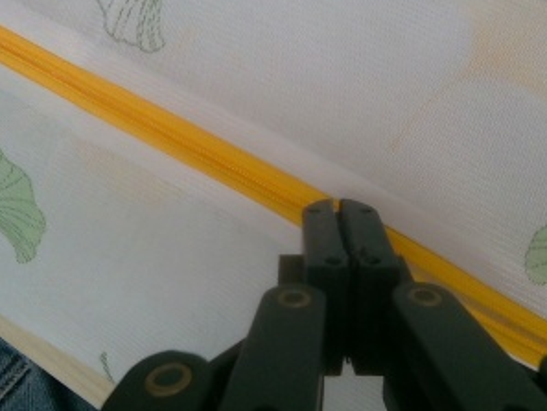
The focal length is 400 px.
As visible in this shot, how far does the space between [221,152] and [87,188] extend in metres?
0.051

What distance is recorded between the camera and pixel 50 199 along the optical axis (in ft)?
0.486

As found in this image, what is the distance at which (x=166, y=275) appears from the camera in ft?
0.469

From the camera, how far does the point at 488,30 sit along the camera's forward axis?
11.2 cm

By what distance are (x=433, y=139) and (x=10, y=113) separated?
0.147m

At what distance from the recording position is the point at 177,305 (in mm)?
143

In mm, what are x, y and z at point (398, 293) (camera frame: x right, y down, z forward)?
(22, 16, 70)

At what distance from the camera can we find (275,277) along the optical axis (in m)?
0.131

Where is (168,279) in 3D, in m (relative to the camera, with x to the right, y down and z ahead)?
(-0.036, 0.026, 0.143)

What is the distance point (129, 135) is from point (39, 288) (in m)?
0.066

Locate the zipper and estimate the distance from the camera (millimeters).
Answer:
(139, 122), 139 millimeters

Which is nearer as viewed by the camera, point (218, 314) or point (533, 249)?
point (533, 249)

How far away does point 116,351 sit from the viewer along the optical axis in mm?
150

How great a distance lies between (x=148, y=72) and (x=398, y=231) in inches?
3.79

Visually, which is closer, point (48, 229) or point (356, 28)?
point (356, 28)

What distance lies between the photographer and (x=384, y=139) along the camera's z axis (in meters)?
0.122

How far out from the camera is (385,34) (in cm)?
11.9
